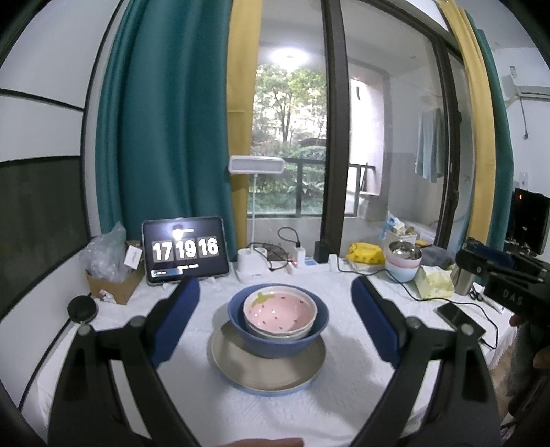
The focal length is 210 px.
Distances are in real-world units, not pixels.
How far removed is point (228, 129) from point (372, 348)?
25.59 inches

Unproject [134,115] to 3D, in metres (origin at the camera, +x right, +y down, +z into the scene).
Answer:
(-0.404, -0.311, 0.455)

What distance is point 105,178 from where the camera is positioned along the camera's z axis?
465 mm

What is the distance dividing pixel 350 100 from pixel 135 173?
2.745ft

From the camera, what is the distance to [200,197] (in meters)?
0.609

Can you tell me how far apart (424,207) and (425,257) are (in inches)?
24.04

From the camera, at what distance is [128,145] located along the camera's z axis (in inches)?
19.14

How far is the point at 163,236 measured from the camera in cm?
54.3

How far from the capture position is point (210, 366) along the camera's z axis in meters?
0.294

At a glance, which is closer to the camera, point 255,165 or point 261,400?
point 261,400

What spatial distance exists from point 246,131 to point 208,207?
254mm

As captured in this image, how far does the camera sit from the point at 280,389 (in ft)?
0.799

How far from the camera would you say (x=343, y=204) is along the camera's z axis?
2.631 ft

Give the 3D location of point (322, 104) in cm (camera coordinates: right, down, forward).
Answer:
(20.0, -47.2, 73.2)

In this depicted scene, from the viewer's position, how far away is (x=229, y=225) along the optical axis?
64.2 cm

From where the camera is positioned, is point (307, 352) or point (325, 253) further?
point (325, 253)

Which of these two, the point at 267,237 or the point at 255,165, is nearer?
the point at 255,165

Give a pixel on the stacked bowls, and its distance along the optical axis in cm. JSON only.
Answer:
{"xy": [279, 311], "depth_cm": 37.6}
